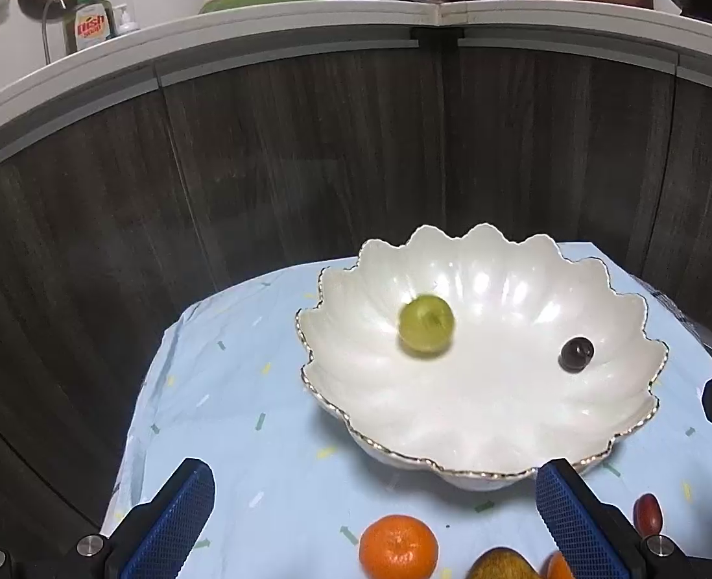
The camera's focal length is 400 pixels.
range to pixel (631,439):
9 inches
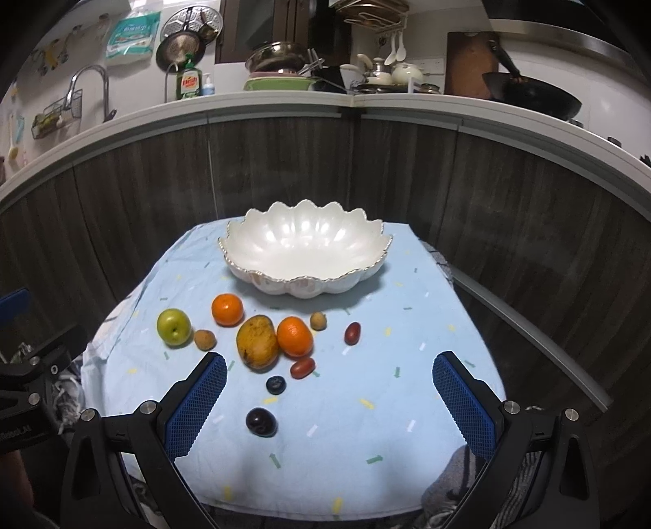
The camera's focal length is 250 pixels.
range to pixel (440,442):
7 inches
